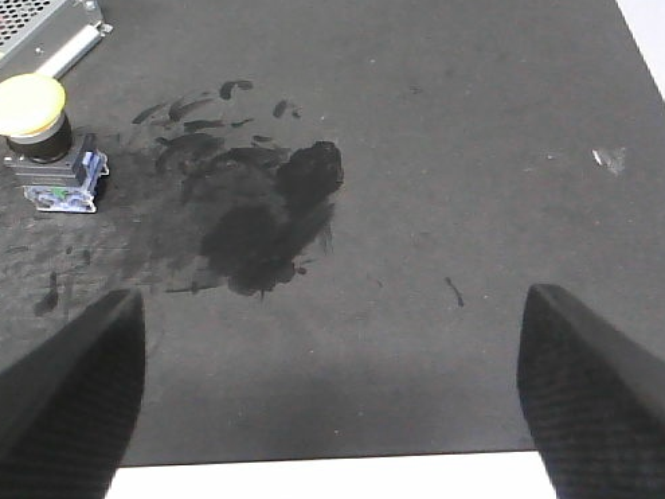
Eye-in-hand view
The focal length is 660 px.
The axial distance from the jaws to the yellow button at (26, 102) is 0.212 m.
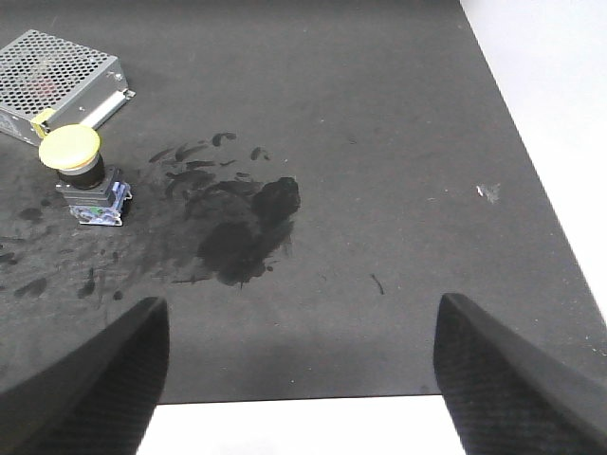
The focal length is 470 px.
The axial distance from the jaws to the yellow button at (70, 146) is 0.209 m.
